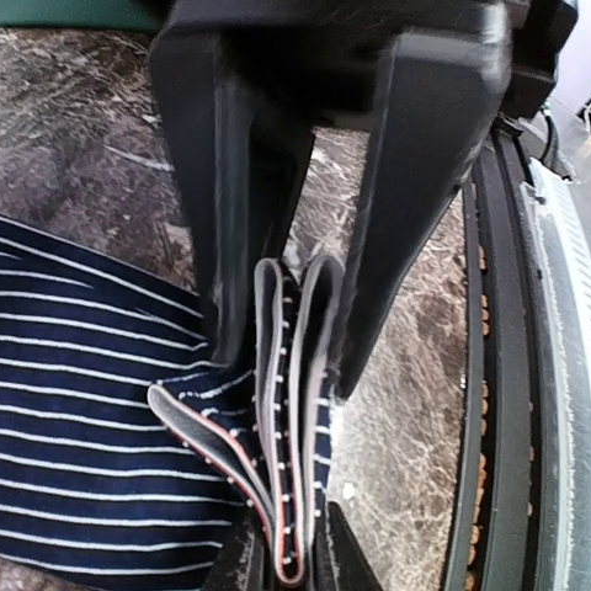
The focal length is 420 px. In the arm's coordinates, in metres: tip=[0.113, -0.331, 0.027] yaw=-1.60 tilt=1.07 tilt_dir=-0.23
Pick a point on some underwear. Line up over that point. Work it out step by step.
Underwear: pixel (75, 440)
Spot straight below the gripper: (265, 526)
Error right in the picture ≈ -0.055 m
Error up in the picture ≈ 0.016 m
Picture right, in the arm's axes = (cos(yaw), sin(yaw)) = (cos(-1.60), sin(-1.60)) = (-0.029, -1.000)
Picture up, in the arm's axes = (-sin(yaw), cos(yaw)) = (1.000, -0.029)
Move = error right * picture right + error up * picture up = -0.055 * (-0.029, -1.000) + 0.016 * (1.000, -0.029) = (0.018, 0.055) m
Target = tip + move = (0.113, -0.331) + (0.018, 0.055) = (0.131, -0.276) m
Distance to move = sqrt(0.018^2 + 0.055^2) = 0.058 m
Lined up before moving (within 0.02 m)? 0.058 >= 0.02, so no
